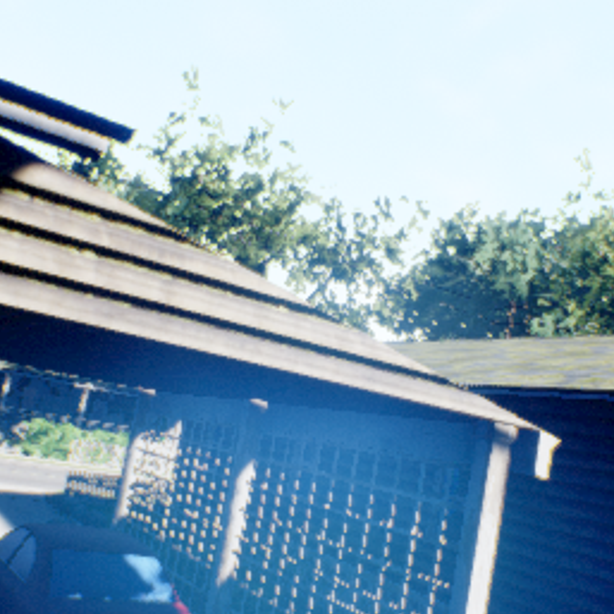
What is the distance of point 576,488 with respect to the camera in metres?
10.4

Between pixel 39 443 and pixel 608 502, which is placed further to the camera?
pixel 39 443

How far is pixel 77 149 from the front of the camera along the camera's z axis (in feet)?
11.9

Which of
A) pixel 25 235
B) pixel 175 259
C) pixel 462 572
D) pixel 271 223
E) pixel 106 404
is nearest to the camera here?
pixel 25 235

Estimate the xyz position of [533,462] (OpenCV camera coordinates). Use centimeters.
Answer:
(201, 140, 658)

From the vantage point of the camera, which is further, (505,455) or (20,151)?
(505,455)

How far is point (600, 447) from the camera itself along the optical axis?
10.2 metres

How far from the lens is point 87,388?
52554mm

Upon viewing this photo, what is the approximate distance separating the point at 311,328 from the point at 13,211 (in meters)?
2.09

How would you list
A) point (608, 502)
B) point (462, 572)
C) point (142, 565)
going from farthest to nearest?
point (608, 502) → point (142, 565) → point (462, 572)

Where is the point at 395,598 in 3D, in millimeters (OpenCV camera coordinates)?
(1587, 5232, 13169)

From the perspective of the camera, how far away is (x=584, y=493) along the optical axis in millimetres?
10254

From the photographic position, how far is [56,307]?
15.2 ft

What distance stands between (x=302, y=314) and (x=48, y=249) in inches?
69.0

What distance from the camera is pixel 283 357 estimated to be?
5372 mm

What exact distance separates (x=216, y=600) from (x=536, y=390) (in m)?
5.17

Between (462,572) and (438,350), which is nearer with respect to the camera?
(462,572)

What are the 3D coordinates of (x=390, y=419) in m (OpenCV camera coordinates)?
(0.96, 1.30, 8.52)

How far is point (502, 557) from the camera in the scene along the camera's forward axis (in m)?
11.2

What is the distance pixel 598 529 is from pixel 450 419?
4.16m

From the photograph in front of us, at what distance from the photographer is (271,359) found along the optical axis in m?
5.32

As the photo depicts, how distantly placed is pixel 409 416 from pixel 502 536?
14.5 feet

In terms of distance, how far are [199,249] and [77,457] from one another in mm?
37147
